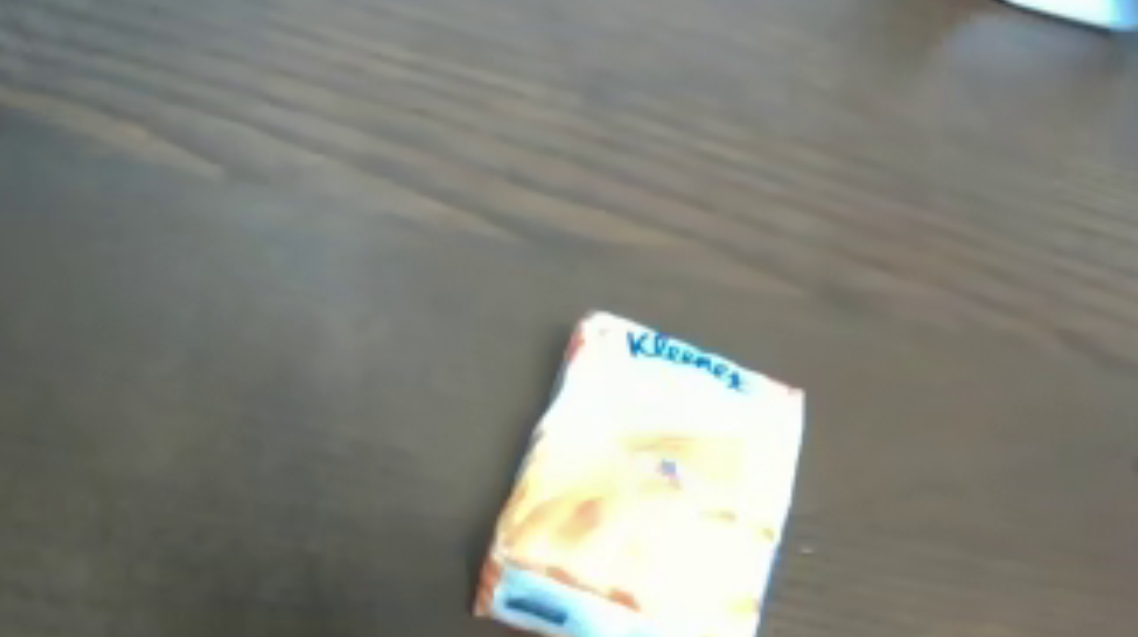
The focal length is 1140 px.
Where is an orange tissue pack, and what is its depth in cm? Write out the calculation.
Pixel: (649, 502)
Edge pixels: (525, 455), (775, 555)
Apparent span = sqrt((775 - 525)**2 + (555 - 455)**2) = 269 px
Real span ~ 5.2 cm
Depth = focal length * real span / apparent span = 1140 * 5.2 / 269 = 22.0 cm
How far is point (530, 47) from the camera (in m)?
0.340
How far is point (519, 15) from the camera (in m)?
0.347
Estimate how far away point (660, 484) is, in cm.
22.2
